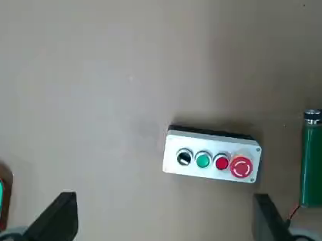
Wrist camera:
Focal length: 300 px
How far is it from the fingertips to the control box at pixel (x=212, y=157)? Report lengths in mm.
379 millimeters
